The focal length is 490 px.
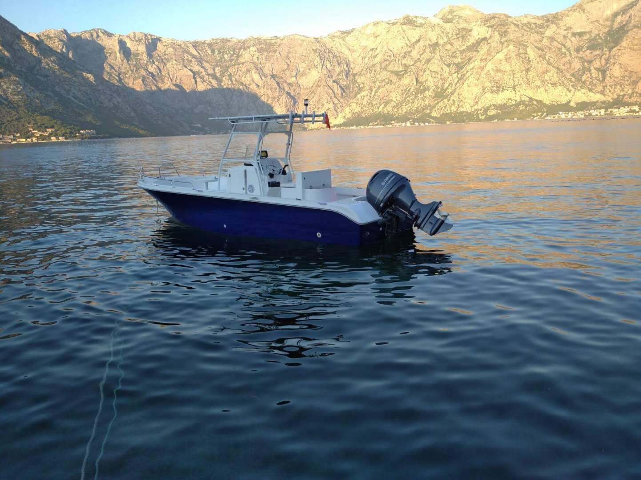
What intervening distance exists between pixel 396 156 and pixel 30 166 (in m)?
41.2

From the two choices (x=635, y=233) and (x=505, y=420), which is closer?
(x=505, y=420)

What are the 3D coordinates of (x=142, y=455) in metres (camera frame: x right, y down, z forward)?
(-1.97, 2.39, 5.40)

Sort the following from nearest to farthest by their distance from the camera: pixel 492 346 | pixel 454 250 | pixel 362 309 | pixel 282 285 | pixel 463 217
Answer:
pixel 492 346
pixel 362 309
pixel 282 285
pixel 454 250
pixel 463 217

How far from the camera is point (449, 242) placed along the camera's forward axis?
624 inches

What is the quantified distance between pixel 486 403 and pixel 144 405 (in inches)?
177

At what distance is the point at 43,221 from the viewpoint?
2094 centimetres

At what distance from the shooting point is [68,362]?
798 centimetres

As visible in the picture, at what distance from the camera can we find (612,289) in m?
10.3

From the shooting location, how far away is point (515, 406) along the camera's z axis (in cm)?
613

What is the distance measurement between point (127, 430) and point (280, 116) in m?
12.2

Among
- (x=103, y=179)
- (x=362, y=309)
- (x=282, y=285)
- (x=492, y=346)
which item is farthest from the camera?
(x=103, y=179)

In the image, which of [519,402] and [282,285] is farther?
[282,285]

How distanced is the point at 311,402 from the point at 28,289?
8.99 metres

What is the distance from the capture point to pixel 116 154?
255 feet

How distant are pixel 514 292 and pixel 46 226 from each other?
59.3 ft

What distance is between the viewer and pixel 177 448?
5509 mm

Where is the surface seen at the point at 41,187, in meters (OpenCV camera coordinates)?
(-19.32, -3.63, 33.79)

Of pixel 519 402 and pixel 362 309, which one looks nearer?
pixel 519 402

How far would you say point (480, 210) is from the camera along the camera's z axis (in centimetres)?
2079

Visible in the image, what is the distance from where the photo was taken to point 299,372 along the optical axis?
7.33 metres

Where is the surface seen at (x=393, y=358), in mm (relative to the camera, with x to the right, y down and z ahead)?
(1156, 1873, 7699)

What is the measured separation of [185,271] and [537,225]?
12.0 meters
